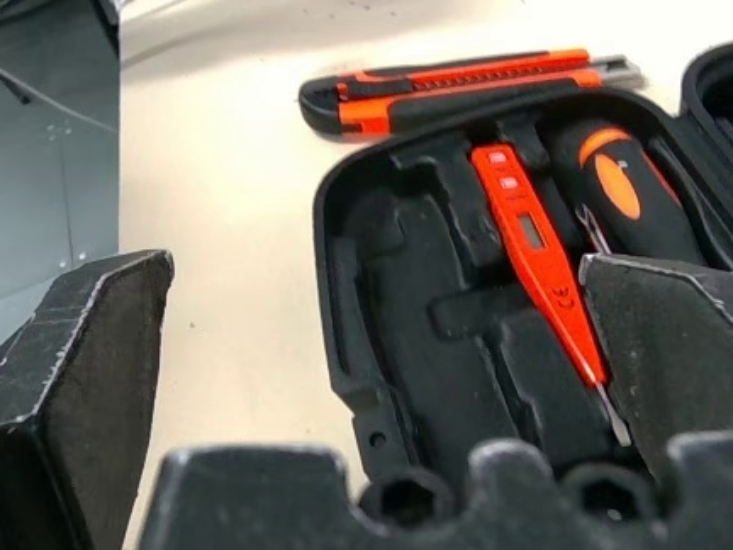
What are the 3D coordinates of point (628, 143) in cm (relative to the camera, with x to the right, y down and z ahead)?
(9.7, -4.9, 25.3)

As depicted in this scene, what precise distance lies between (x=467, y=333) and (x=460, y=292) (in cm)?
1.7

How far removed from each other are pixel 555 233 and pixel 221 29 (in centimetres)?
24.4

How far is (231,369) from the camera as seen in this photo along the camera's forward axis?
9.94 inches

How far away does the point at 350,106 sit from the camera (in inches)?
11.84

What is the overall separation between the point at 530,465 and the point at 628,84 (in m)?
0.288

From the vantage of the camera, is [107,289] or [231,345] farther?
[231,345]

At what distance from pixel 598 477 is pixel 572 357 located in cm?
16.8

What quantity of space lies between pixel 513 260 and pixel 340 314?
0.210ft

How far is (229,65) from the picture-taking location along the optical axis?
362 mm

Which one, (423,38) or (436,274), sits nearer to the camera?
(436,274)

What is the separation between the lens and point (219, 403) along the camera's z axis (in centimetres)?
24.5

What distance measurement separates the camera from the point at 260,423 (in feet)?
0.782

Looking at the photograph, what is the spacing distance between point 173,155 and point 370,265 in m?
0.134

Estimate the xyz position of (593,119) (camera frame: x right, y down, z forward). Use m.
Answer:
(0.090, -0.062, 0.270)

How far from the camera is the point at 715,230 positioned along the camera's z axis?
0.229m

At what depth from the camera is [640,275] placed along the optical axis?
0.087 metres

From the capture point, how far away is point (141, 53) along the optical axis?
38.2 centimetres

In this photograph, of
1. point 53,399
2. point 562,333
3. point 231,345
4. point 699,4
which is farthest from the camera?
point 699,4

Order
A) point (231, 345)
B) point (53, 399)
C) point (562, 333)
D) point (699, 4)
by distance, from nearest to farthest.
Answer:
point (53, 399) < point (562, 333) < point (231, 345) < point (699, 4)

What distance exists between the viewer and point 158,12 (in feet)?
1.328

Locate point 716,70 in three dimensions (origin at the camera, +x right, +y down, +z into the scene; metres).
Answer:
(0.137, -0.081, 0.267)

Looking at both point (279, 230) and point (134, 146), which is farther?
point (134, 146)
